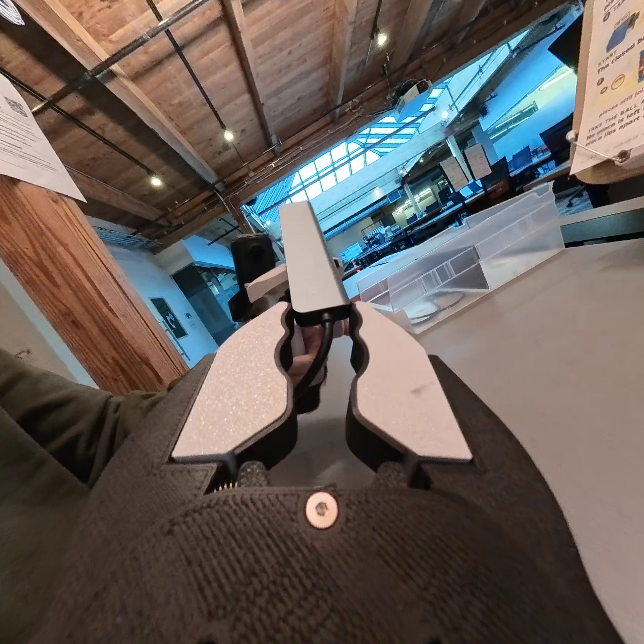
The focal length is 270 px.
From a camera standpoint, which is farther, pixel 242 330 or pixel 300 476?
pixel 300 476

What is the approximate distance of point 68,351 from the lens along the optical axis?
2.634 m

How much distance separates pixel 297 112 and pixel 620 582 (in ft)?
18.110

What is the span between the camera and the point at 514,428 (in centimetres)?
17.8

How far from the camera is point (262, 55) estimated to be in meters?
3.110

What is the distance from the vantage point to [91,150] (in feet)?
9.927

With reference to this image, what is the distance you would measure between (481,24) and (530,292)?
707.9 cm

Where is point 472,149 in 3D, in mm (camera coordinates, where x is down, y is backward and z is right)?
(-1695, -2649, 1478)

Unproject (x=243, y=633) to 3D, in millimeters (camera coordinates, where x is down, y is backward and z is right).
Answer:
(43, -37, -11)

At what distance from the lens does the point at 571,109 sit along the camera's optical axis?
14.702 ft

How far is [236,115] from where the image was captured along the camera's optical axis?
372.5 centimetres

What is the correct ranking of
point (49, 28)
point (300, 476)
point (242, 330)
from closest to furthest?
1. point (242, 330)
2. point (300, 476)
3. point (49, 28)

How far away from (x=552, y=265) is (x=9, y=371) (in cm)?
68.1

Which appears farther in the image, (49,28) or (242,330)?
(49,28)

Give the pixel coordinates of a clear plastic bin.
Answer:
(470, 258)

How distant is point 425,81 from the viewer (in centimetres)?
428.4

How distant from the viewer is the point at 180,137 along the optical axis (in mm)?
3294

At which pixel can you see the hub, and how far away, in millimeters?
(310, 258), 159 millimeters

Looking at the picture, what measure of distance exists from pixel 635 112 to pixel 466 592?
0.409 metres
